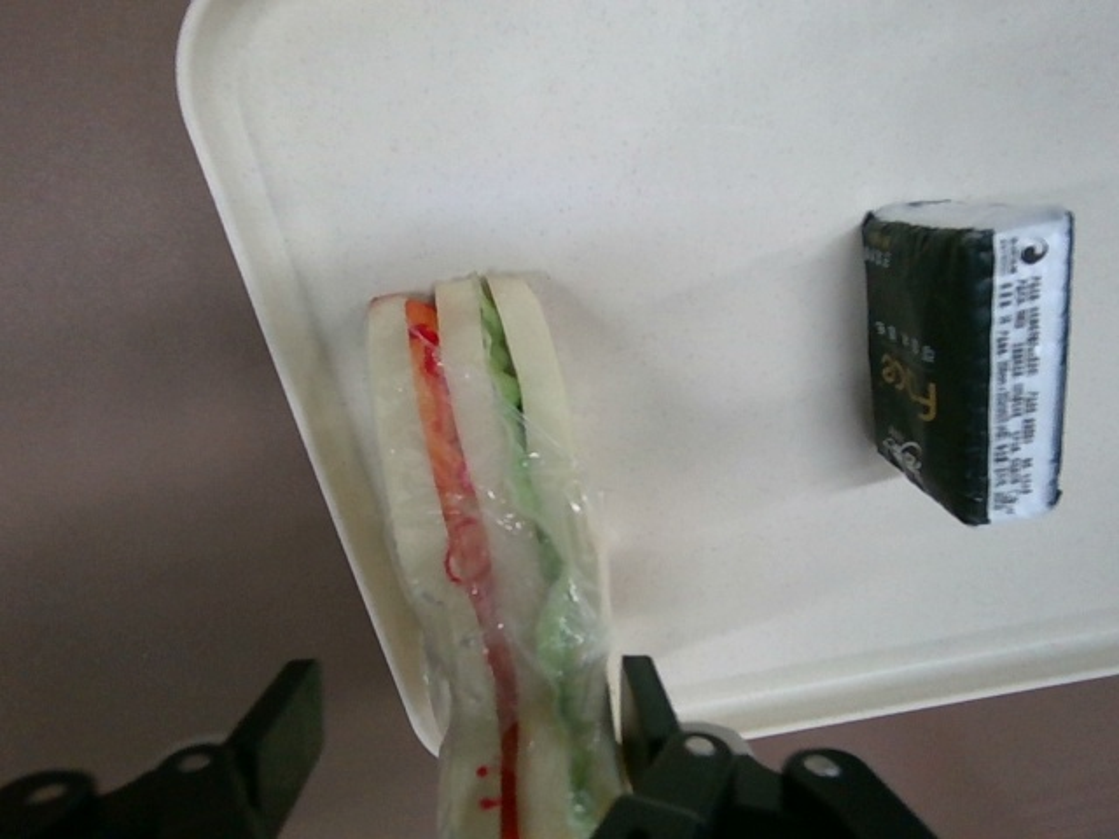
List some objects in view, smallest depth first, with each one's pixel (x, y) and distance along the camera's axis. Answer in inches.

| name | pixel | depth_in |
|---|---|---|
| wrapped sandwich | [492, 547] | 6.1 |
| black tissue pack | [967, 320] | 6.3 |
| white tray | [691, 182] | 7.5 |

